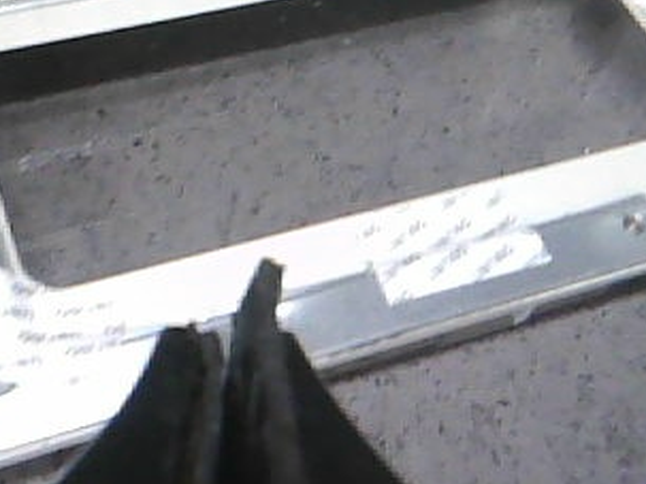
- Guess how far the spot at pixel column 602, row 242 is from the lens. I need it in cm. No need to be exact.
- I'd say 30 cm.
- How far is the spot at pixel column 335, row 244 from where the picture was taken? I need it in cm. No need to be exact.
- Depth: 29 cm.
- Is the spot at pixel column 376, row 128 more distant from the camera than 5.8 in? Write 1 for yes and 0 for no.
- 1
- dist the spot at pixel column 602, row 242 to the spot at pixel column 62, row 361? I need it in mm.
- I get 153 mm.
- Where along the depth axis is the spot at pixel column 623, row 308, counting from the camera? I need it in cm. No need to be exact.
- I'd estimate 34 cm.
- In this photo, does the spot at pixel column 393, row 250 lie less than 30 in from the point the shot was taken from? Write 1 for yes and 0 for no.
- 1
